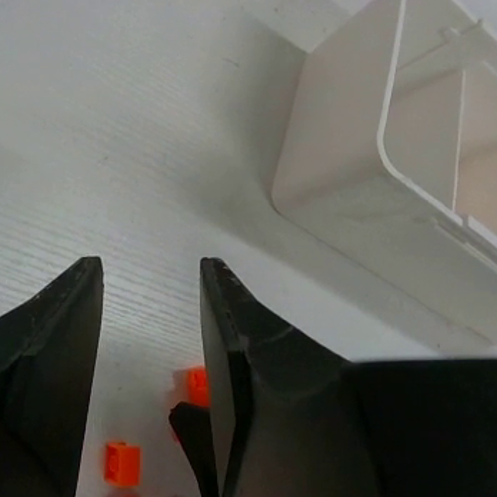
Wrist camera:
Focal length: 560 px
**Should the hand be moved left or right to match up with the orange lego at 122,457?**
left

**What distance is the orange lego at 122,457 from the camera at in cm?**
23.7 cm

